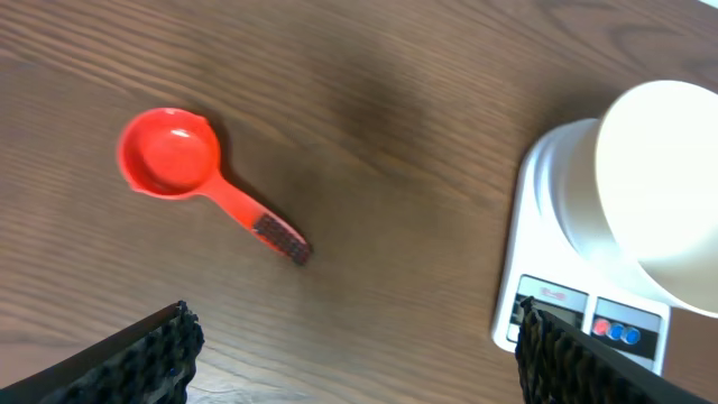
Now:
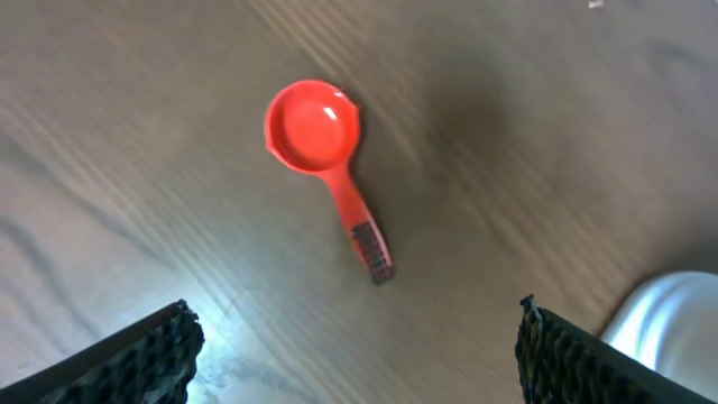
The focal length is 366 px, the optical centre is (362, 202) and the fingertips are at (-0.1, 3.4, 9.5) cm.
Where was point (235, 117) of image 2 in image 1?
[93, 178]
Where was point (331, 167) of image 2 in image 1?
[207, 180]
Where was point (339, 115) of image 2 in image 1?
[191, 132]
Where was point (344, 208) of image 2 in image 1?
[236, 210]
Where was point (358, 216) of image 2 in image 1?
[253, 212]
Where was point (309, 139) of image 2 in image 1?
[175, 165]
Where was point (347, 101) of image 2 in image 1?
[192, 116]
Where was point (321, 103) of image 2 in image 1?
[169, 129]
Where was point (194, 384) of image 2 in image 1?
out of view
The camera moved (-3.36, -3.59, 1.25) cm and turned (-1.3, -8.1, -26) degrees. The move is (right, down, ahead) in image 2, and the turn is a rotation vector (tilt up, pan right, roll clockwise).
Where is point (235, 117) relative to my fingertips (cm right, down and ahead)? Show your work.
Match in image 1: (93, 178)
Lens distortion: small
Corrected for the turn = (93, 178) rotated by (1.3, 8.1, 26) degrees = (198, 76)
Shift in y = 76 - 117 = -41 px
Pixels from centre = 76 - 202 = -126 px
Depth = (focal length · move down - pixels from centre · move ahead) / shift = (366 · (-3.59) - (-126) · 1.25) / (-41) = (-1313.94 - (-157.5)) / (-41) = -1156.44 / (-41) = 28.2 cm
Right of the camera = (x - centre x) · depth / focal length = (235 - 362) · 28.2 / 366 = -9.8 cm
Down from the camera = (y - centre y) · depth / focal length = (117 - 202) · 28.2 / 366 = -6.5 cm
Offset = (right, down, depth) - fingertips = (-9.8, -6.5, 28.2) - (-0.1, 3.4, 9.5) = (-9.7, -9.9, 18.7) cm
Would closing now pinch that exact spot? no
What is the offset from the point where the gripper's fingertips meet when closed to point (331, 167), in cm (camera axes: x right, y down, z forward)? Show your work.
Match in image 1: (207, 180)
Lens distortion: small
Corrected for the turn = (207, 180) rotated by (1.3, 8.1, 26) degrees = (289, 121)
Shift in y = 121 - 167 = -46 px
Pixels from centre = 121 - 202 = -81 px
Depth = (focal length · move down - pixels from centre · move ahead) / shift = (366 · (-3.59) - (-81) · 1.25) / (-46) = (-1313.94 - (-101.25)) / (-46) = -1212.69 / (-46) = 26.4 cm
Right of the camera = (x - centre x) · depth / focal length = (331 - 362) · 26.4 / 366 = -2.2 cm
Down from the camera = (y - centre y) · depth / focal length = (167 - 202) · 26.4 / 366 = -2.5 cm
Offset = (right, down, depth) - fingertips = (-2.2, -2.5, 26.4) - (-0.1, 3.4, 9.5) = (-2.1, -5.9, 16.9) cm
Would closing now pinch that exact spot? no
